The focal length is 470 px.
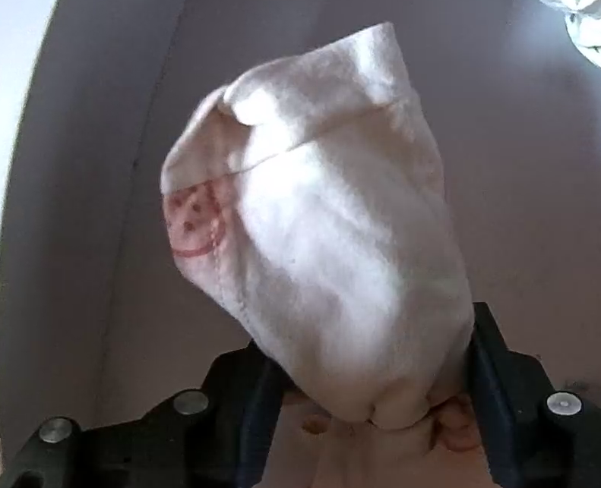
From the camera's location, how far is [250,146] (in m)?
0.10

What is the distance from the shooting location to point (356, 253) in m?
0.09

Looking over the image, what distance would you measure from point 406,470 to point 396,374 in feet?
0.10

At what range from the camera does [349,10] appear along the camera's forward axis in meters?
0.15

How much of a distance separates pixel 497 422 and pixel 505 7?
0.15m

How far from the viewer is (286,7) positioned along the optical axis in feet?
0.48

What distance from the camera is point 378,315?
91 millimetres

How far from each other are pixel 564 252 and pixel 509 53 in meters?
0.08

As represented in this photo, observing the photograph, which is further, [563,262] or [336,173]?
[563,262]

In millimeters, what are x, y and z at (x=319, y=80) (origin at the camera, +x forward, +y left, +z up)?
(95, -4, 34)

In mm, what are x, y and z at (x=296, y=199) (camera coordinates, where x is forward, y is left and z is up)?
(94, 1, 9)

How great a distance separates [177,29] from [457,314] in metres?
0.13

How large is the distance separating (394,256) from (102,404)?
0.14 meters

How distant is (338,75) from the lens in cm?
9.6

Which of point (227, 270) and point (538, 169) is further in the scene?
point (538, 169)

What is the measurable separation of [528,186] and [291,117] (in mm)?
109

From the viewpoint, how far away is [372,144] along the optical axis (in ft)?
0.31

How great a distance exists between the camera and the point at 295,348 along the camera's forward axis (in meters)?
0.10

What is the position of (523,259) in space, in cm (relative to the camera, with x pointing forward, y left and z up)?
(16.4, -8.4, -0.8)

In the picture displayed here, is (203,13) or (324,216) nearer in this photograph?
(324,216)

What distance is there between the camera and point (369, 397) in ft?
0.31
